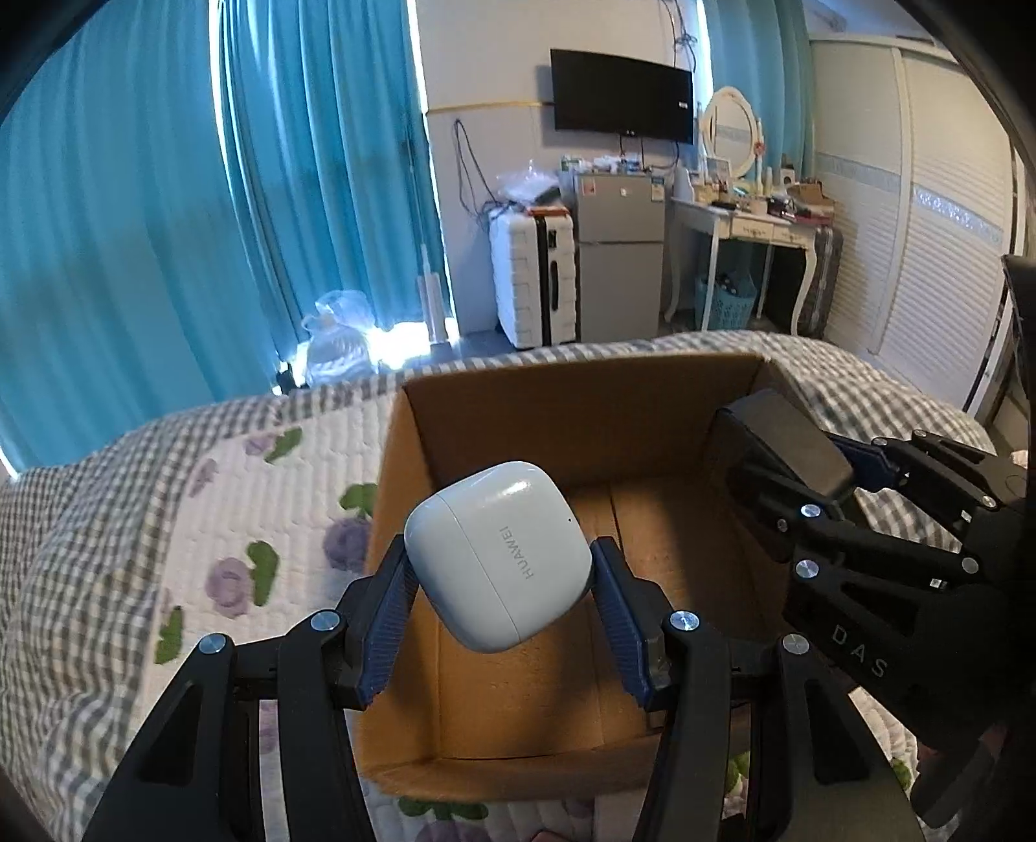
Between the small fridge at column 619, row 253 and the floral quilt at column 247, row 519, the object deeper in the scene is the small fridge.
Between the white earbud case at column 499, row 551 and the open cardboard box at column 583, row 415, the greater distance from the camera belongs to the open cardboard box.
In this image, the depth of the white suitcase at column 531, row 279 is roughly 150 cm.
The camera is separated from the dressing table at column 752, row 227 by 134 cm.
